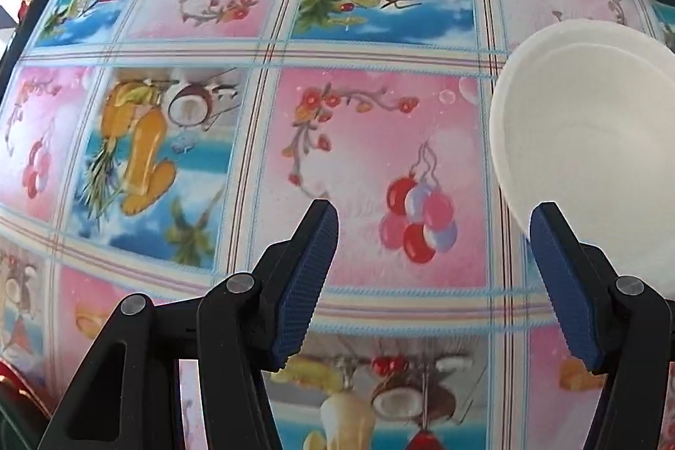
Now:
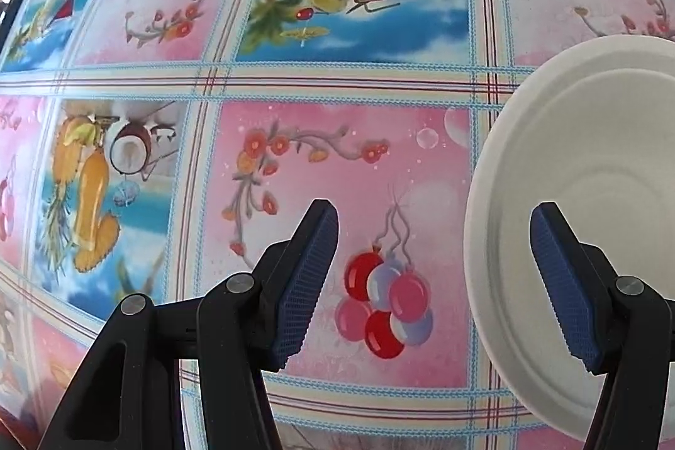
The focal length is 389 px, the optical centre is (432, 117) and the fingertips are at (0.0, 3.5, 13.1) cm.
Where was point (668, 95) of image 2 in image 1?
[623, 65]
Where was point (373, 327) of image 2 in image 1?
[409, 237]
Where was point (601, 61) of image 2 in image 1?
[569, 37]
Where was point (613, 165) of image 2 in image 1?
[586, 120]
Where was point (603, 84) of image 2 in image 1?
[572, 55]
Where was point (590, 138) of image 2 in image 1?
[566, 96]
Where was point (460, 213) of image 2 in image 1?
[474, 151]
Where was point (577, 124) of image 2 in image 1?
[556, 82]
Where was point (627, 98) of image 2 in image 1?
[592, 68]
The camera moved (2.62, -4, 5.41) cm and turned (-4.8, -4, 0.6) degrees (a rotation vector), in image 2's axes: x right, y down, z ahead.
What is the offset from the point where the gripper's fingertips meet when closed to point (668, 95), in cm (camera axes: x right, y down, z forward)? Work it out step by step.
In image 1: (623, 65)
Lens distortion: too large to triangulate
Estimated depth ≈ 13.8 cm
Right of the camera ≈ 9.6 cm
Down from the camera ≈ -0.9 cm
Offset = (right, down, depth) - fingertips = (9.6, -0.9, 13.8) - (0.0, 3.5, 13.1) = (9.6, -4.4, 0.7) cm
Between the fingers? no
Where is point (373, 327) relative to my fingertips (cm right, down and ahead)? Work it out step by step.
In image 1: (409, 237)
Lens distortion: too large to triangulate
Estimated depth ≈ 13.7 cm
Right of the camera ≈ -2.4 cm
Down from the camera ≈ 8.3 cm
Offset = (right, down, depth) - fingertips = (-2.4, 8.3, 13.7) - (0.0, 3.5, 13.1) = (-2.4, 4.8, 0.6) cm
Between the fingers? no
